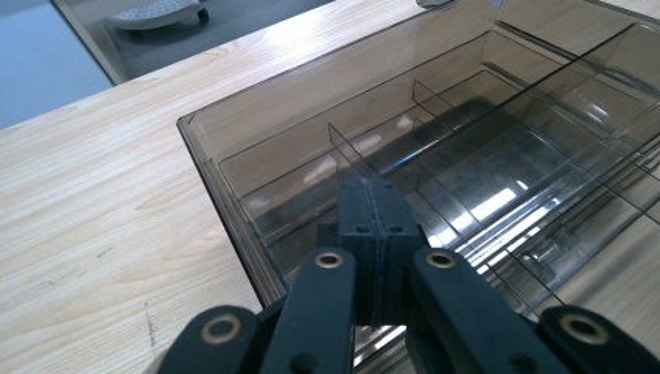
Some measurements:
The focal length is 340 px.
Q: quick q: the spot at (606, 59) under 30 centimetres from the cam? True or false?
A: true
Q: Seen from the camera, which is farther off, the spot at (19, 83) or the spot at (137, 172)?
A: the spot at (19, 83)
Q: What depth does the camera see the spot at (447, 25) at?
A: 22.0 centimetres
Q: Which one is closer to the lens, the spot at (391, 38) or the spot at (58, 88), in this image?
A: the spot at (391, 38)
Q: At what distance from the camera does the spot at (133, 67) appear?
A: 142.0 centimetres
